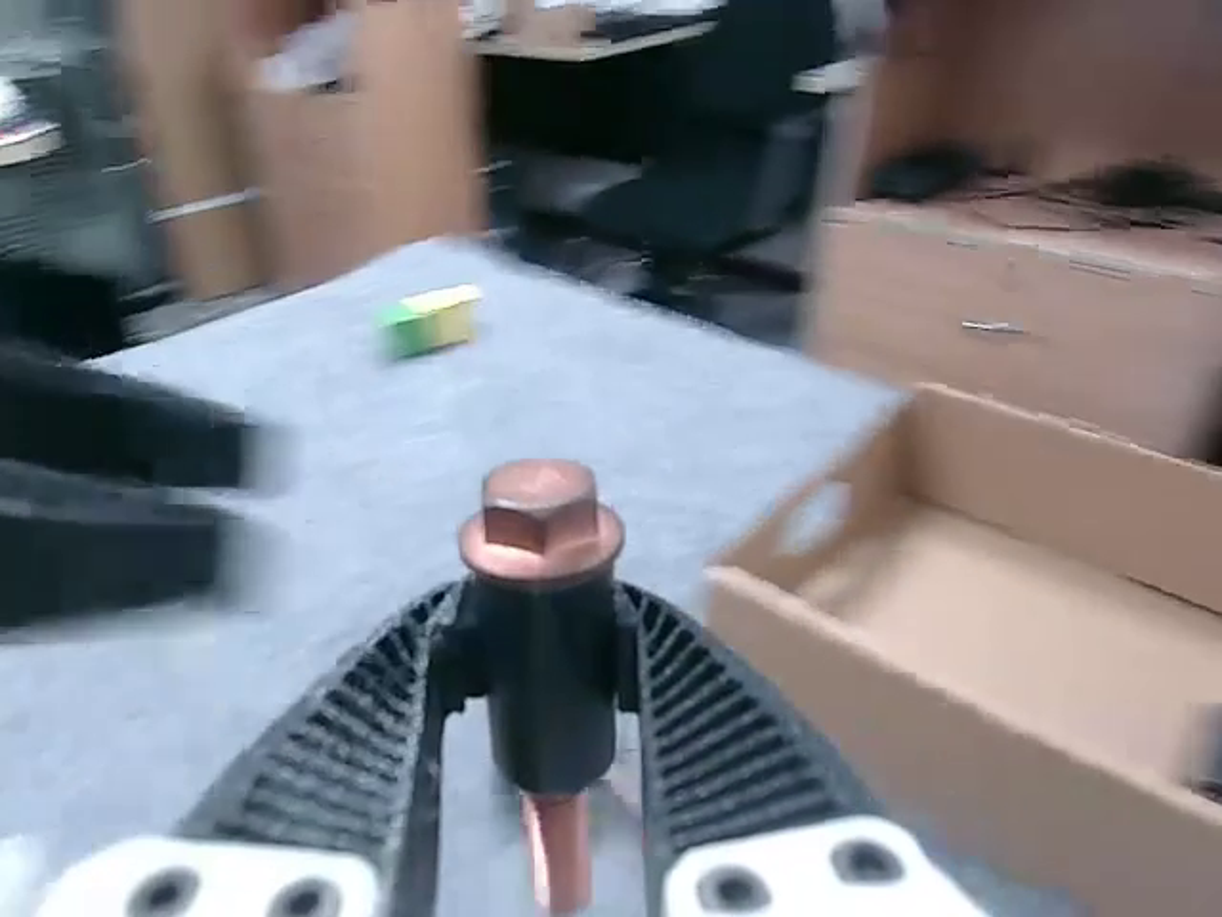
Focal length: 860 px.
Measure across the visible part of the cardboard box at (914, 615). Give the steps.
Physical span ≈ 18.8 cm
Edges: (723, 554), (1201, 707)
Apparent span = √((1201 - 723)² + (707 - 554)²) = 502 px
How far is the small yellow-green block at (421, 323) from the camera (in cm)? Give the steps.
Physical span ≈ 6.5 cm
Edges: (387, 332), (473, 310)
Apparent span = √((473 - 387)² + (332 - 310)²) = 89 px
Distance from the camera = focal length × physical span / apparent span = 860 × 6.5 / 89 = 62.8 cm
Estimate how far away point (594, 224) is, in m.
1.688
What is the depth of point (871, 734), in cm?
29.9
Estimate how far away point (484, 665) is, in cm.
12.3
